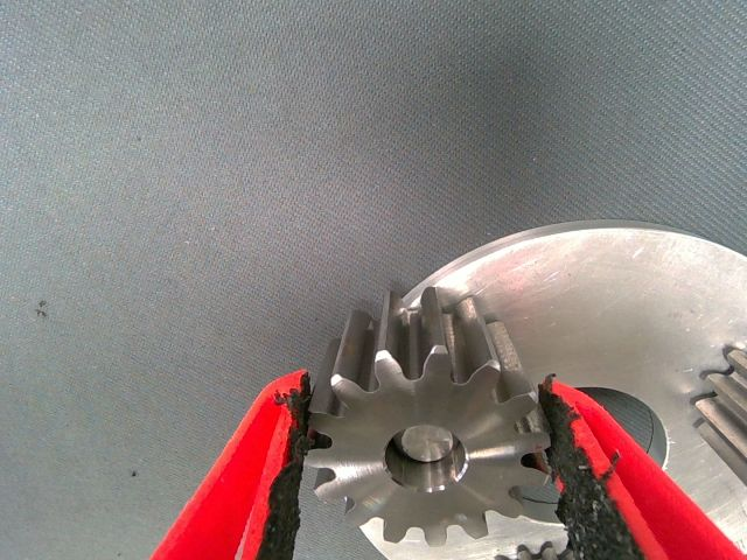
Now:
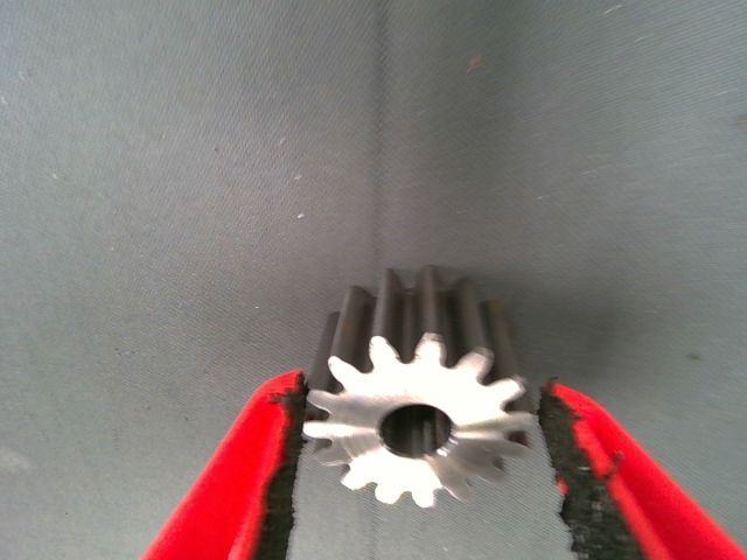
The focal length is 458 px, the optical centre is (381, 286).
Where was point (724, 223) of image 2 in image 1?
[54, 377]
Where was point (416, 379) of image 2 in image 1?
moved
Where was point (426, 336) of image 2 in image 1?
moved
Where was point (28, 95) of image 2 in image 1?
out of view
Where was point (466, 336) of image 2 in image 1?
on the gripper
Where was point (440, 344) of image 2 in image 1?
moved
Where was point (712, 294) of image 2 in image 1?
[88, 426]
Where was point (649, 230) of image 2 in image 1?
[7, 387]
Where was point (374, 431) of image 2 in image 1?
moved
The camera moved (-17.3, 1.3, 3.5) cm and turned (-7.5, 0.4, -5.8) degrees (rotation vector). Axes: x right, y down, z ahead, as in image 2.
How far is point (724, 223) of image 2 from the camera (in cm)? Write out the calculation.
Same point in image 1: (54, 377)
Lens distortion: small
Without the rotation = (54, 377) rotated by (7.5, -0.4, 5.8) degrees = (49, 283)
Shift in x = 49 − 724 = -675 px
Pixels from centre = 49 − 381 = -332 px
Depth = (focal length × move right − pixels from centre × move ahead) ÷ shift = (458 × (-17.3) − (-332) × 3.5) ÷ (-675) = (-7923.4 − (-1162)) ÷ (-675) = -6761.4 ÷ (-675) = 10.0 cm
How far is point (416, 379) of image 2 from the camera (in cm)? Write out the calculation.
Same point in image 1: it moved, so can't triangulate
Depth by eye ≈ 8.4 cm
